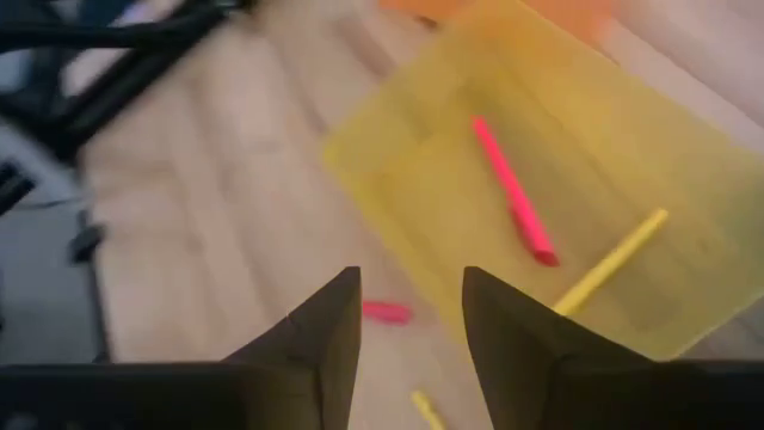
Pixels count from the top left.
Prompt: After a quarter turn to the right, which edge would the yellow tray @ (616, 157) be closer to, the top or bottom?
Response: bottom

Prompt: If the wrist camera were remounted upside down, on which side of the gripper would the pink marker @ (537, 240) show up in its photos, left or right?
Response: left

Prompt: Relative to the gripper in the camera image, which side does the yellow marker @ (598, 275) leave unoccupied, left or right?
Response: left

